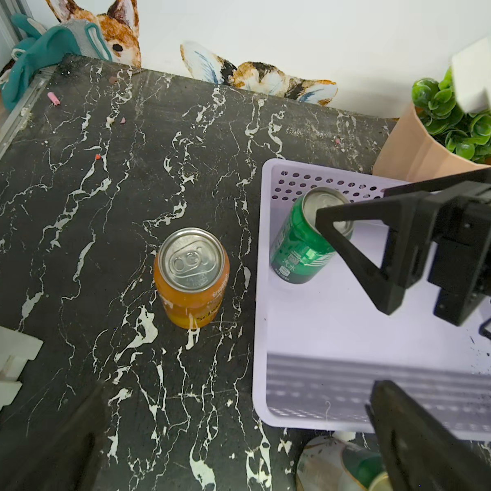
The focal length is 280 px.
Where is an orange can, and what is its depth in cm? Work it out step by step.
Position in the image: (192, 261)
Opposite edges: (154, 266), (225, 288)
Size in pixels = √((225 − 154)² + (288 − 266)²) = 74 px
Real size ≈ 5.9 cm
Distance = focal length × real size ÷ size in pixels = 280 × 5.9 ÷ 74 = 22.3 cm
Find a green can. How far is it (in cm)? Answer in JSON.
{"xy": [302, 249], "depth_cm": 27.3}
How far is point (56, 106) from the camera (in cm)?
41.8
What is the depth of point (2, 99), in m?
0.438
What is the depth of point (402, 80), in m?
0.494
